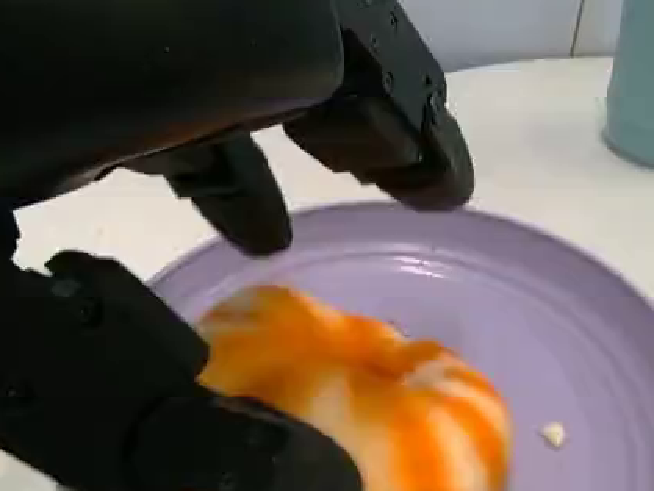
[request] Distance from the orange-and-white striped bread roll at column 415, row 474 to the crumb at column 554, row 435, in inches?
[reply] 2.8 in
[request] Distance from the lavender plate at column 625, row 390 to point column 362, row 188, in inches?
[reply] 6.9 in
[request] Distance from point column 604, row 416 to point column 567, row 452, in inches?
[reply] 0.8 in
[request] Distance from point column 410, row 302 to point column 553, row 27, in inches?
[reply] 12.3 in
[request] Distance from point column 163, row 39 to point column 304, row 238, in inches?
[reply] 8.0 in
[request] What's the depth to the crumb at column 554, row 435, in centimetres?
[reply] 20.0 cm
